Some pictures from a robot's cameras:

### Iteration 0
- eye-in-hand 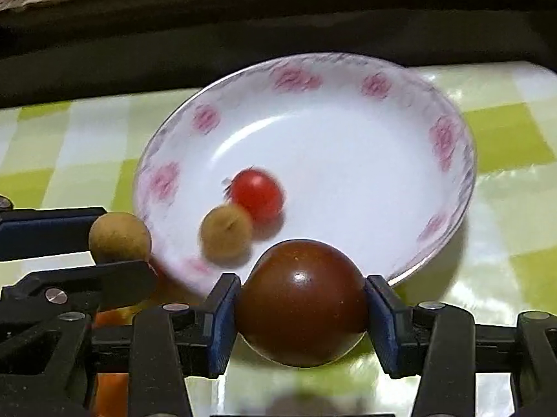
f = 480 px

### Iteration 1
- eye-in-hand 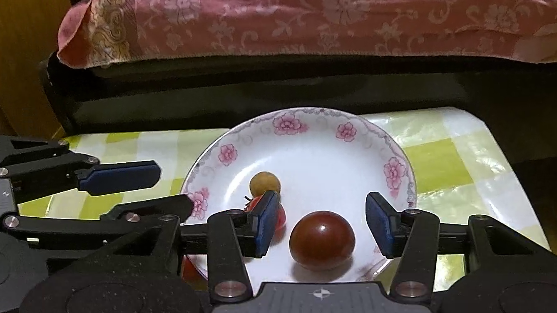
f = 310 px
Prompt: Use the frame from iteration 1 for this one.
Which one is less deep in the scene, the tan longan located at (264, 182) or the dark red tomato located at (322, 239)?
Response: the dark red tomato

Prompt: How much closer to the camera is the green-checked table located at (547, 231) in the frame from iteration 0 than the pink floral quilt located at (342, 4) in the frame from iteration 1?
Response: 36 millimetres

